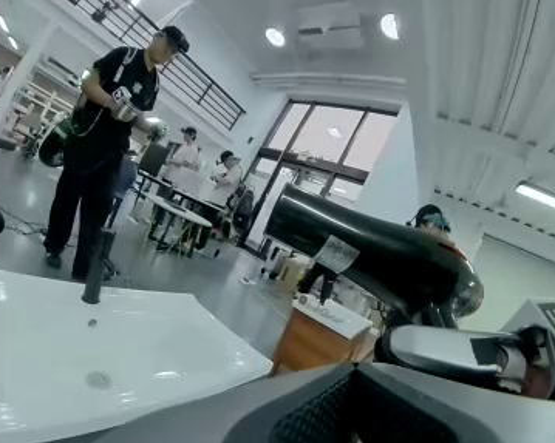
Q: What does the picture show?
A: A tilted view of a bright, high-ceilinged workspace shows a black hair dryer and a white sink up close, with several people and tables behind them.
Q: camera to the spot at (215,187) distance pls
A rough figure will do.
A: About 3.0 m.
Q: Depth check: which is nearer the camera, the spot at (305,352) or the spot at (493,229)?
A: The spot at (305,352).
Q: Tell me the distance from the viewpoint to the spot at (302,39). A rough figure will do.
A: About 4.6 m.
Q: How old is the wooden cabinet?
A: The photo can't show how old the wooden cabinet is.
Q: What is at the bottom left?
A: It is a white sink basin with a dark faucet.
